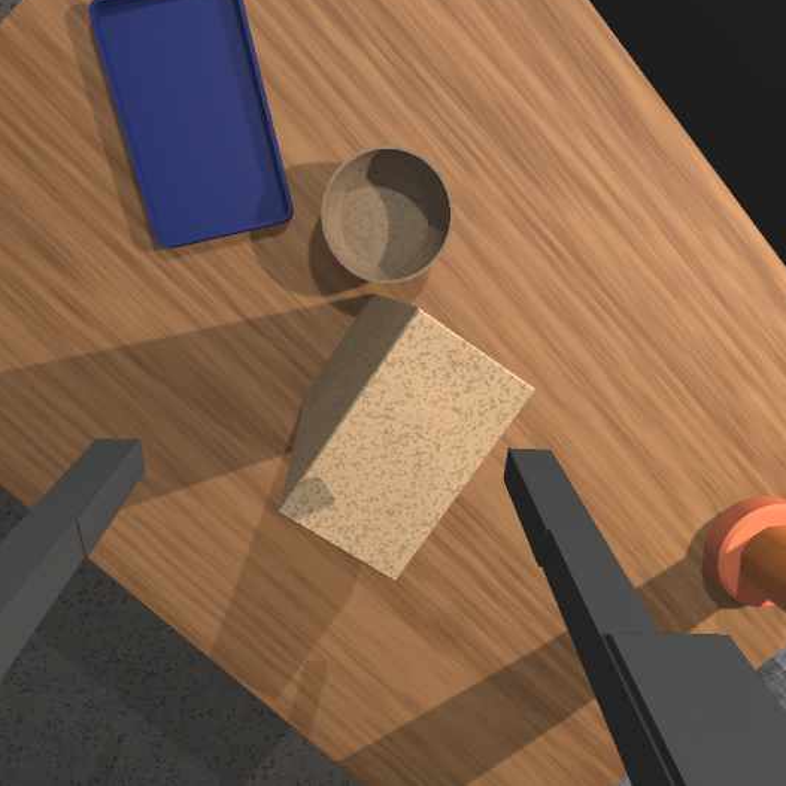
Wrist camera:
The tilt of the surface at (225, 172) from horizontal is 0 deg.
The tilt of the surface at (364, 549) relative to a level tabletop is 0 deg.
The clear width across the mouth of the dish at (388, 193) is 8 centimeters.
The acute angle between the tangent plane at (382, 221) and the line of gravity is 90 deg.
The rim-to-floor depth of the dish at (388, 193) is 3 centimeters.
